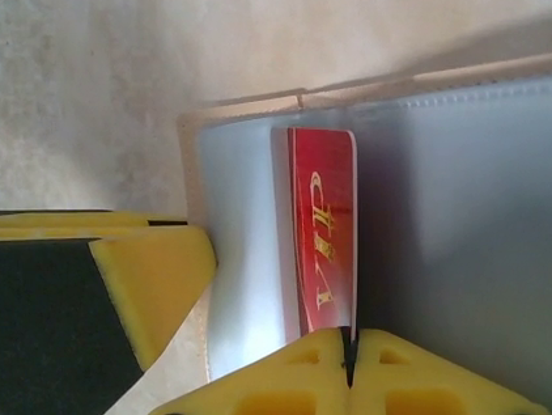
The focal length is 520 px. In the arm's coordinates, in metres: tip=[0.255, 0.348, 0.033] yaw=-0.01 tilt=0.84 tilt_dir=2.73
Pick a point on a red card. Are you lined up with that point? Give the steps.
Red card: pixel (325, 181)
Spot straight below the gripper: (419, 323)
Offset right in the image ≈ -0.015 m
Offset up in the image ≈ 0.030 m
Image right, in the arm's axes = (cos(yaw), sin(yaw)) = (cos(-0.01), sin(-0.01)) = (1.000, -0.010)
Image up, in the arm's axes = (-sin(yaw), cos(yaw)) = (0.010, 1.000)
Move = offset right × image right + offset up × image up = -0.015 × (1.000, -0.010) + 0.030 × (0.010, 1.000) = (-0.015, 0.030) m
Goal = tip + move = (0.255, 0.348) + (-0.015, 0.030) = (0.240, 0.378) m
Distance to move = √((-0.015)² + 0.030²) = 0.034 m
Lined up (within 0.02 m)? 0.034 ≥ 0.02, so no
